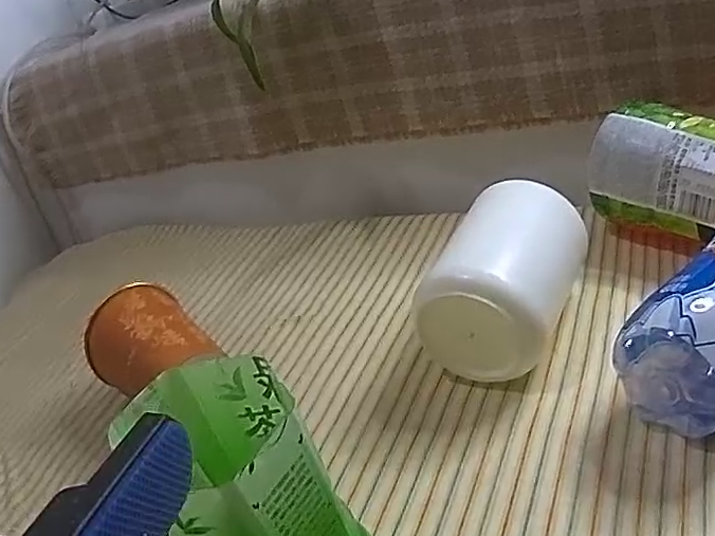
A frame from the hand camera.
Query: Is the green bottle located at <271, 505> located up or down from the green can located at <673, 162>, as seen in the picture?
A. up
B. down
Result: B.
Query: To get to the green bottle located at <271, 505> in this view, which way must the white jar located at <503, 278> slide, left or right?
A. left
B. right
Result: A.
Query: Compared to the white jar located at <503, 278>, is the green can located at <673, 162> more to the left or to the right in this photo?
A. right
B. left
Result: A.
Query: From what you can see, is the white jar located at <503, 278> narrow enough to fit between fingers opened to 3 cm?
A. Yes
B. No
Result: B.
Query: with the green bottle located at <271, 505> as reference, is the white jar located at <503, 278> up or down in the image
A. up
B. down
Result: A.
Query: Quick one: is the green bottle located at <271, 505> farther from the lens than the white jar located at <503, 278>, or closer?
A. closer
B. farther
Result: A.
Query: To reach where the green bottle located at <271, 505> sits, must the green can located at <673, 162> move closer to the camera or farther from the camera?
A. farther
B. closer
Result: B.
